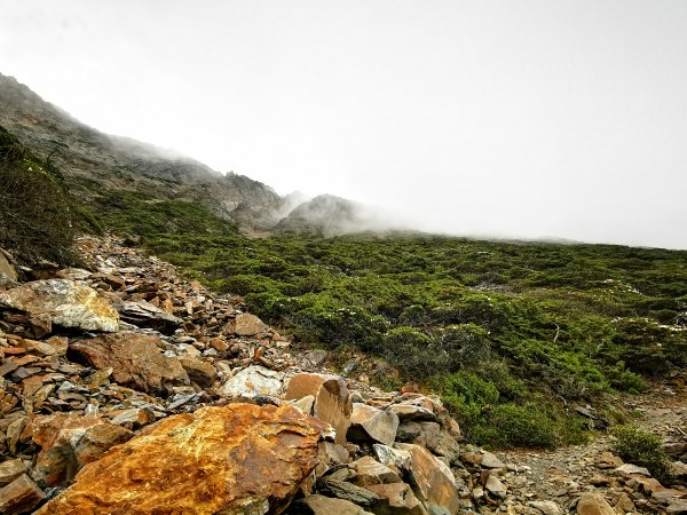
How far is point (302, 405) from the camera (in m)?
4.629
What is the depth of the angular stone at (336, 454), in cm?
415.6
